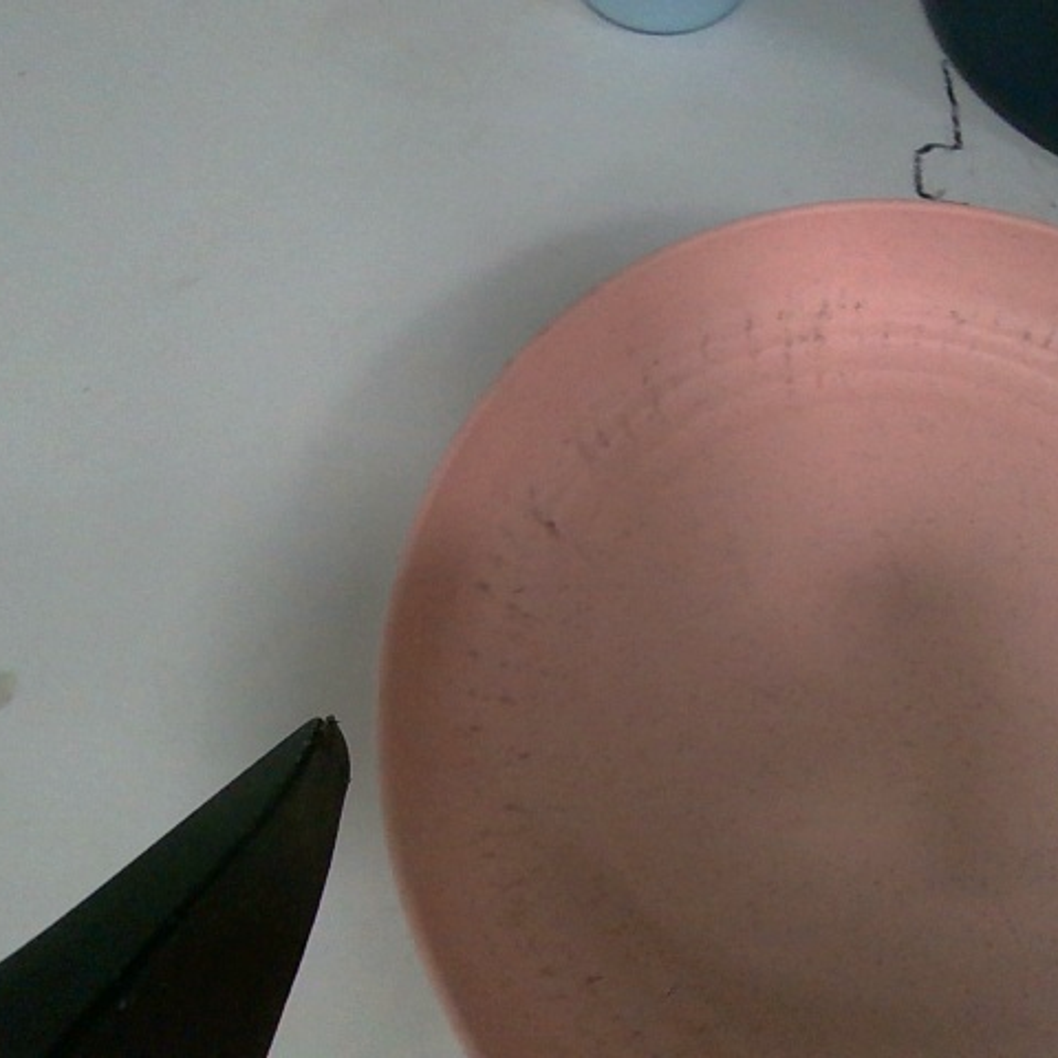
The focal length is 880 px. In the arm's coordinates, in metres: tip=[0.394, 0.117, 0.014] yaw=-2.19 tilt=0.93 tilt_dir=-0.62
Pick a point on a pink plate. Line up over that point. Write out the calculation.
Pink plate: pixel (851, 640)
Going straight down, the gripper lands at: (639, 813)
Error right in the picture ~ 0.048 m
Error up in the picture ~ 0.038 m
Picture right, in the arm's axes = (cos(yaw), sin(yaw)) = (cos(-2.19), sin(-2.19)) = (-0.580, -0.814)
Picture up, in the arm's axes = (-sin(yaw), cos(yaw)) = (0.814, -0.580)
Move = error right * picture right + error up * picture up = 0.048 * (-0.580, -0.814) + 0.038 * (0.814, -0.580) = (0.003, -0.061) m
New position = tip + move = (0.394, 0.117) + (0.003, -0.061) = (0.397, 0.056) m
Distance to move = sqrt(0.003**2 + (-0.061)**2) = 0.061 m
Lined up already (within 0.02 m)? 0.061 >= 0.02, so no
